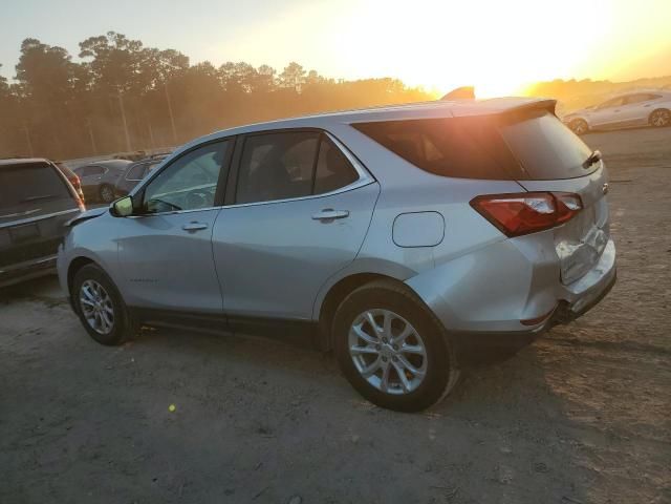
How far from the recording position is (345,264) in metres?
2.99

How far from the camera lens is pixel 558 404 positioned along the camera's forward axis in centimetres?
305

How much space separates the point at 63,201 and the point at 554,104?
20.0ft

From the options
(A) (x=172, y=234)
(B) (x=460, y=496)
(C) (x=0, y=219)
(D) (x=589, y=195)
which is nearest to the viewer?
(B) (x=460, y=496)

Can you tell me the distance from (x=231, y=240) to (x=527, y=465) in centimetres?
215

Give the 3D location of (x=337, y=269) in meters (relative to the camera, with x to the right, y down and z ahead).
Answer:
(0.01, 0.10, 3.04)

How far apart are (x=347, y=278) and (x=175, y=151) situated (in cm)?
187

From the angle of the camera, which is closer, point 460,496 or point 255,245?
point 460,496

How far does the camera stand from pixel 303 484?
262 centimetres

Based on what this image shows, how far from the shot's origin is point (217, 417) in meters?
3.33

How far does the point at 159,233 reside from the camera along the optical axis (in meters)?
3.99

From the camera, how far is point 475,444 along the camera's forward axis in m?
2.78

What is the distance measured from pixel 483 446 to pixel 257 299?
5.32 ft

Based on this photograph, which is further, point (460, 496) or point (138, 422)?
point (138, 422)

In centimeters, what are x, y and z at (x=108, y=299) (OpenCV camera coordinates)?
(-193, 41, 458)

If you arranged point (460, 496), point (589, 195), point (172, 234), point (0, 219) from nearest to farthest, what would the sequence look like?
point (460, 496), point (589, 195), point (172, 234), point (0, 219)

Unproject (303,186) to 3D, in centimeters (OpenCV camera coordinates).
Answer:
(-20, -40, 329)

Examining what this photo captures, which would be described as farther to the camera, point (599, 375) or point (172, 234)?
point (172, 234)

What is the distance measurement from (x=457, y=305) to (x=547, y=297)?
17.5 inches

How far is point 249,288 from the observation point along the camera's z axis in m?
3.51

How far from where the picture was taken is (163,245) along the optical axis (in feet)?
13.0

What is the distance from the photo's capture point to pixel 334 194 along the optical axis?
3105 millimetres

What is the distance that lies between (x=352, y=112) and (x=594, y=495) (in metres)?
2.38
